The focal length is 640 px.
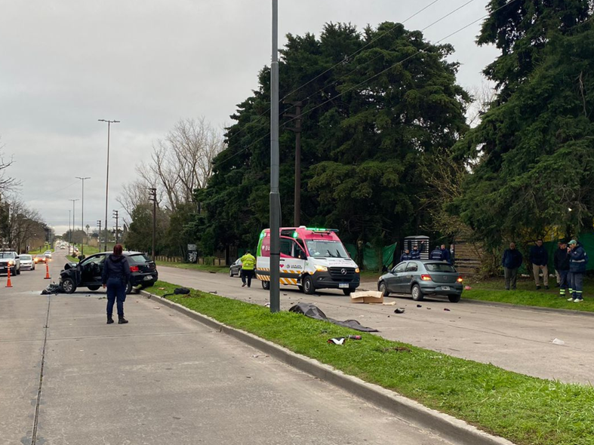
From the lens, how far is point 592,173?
19.8 meters

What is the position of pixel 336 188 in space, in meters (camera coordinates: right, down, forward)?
(2.14, -1.90, 35.74)

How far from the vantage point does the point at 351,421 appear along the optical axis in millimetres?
6151

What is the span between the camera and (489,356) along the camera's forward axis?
953 cm

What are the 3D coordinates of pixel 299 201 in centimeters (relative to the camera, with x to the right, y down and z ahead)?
(10, -109, 3369)

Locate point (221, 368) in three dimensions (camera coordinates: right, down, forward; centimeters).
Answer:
(-105, 202, 879)

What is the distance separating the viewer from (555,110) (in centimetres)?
2085

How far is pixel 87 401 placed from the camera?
6.72 m

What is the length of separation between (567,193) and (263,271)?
469 inches

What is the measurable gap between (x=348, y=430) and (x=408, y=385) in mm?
1297

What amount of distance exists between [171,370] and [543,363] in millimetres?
5017

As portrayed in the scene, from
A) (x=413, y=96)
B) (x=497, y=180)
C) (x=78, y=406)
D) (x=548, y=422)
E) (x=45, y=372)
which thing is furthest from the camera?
(x=413, y=96)

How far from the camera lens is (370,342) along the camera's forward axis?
9.67m

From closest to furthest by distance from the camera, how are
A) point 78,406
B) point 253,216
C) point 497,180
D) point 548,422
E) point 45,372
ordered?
point 548,422
point 78,406
point 45,372
point 497,180
point 253,216

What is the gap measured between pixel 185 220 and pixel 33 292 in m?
47.6

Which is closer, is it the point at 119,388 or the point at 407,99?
the point at 119,388

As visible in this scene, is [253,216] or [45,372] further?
[253,216]

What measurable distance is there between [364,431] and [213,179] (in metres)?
50.5

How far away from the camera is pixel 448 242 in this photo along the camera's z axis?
109 feet

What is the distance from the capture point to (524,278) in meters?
26.7

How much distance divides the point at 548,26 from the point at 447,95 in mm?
14817

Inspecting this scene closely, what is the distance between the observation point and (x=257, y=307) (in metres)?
15.2

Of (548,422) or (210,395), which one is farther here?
(210,395)
